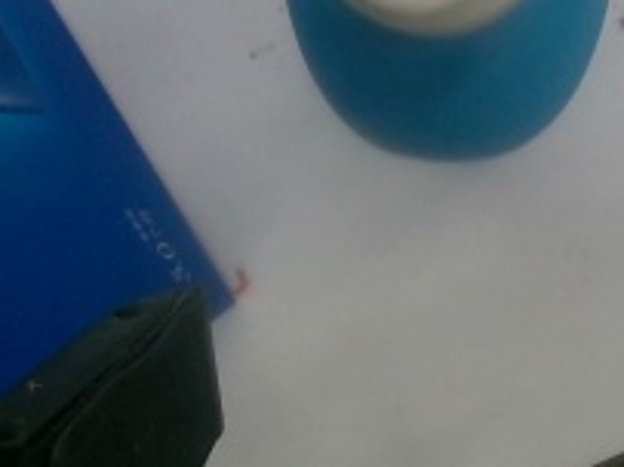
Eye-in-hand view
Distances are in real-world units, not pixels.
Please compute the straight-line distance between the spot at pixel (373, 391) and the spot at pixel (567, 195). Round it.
About 12 cm.
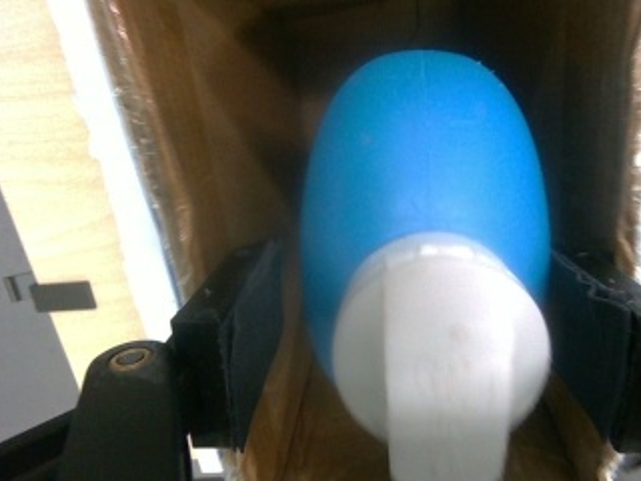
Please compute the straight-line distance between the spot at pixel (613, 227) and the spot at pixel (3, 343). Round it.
About 144 cm.
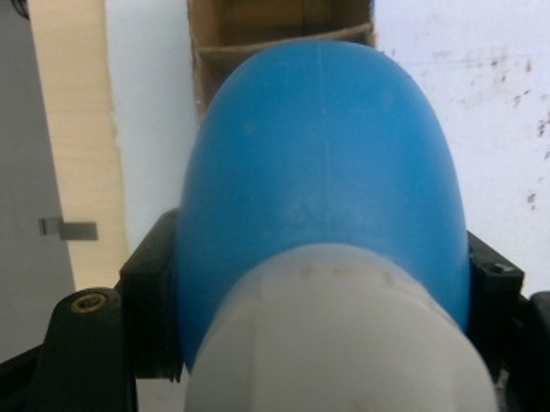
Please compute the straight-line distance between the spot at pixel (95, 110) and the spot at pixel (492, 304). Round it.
About 41 cm.
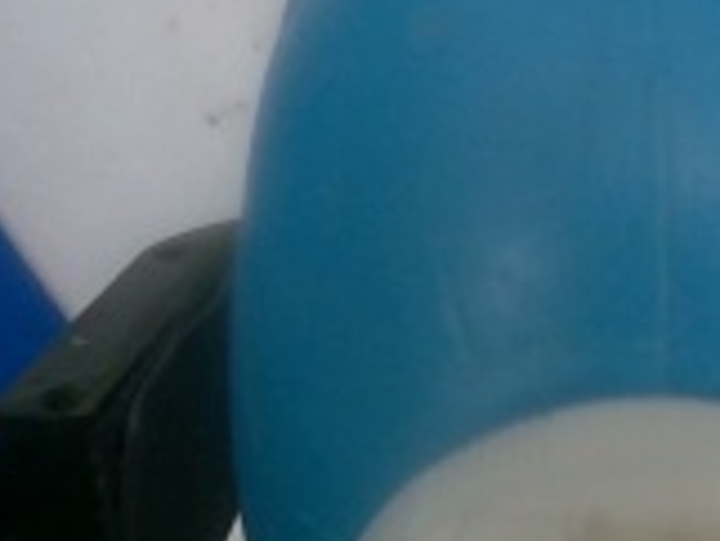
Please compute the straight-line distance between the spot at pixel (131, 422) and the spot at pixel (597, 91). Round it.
About 4 cm.
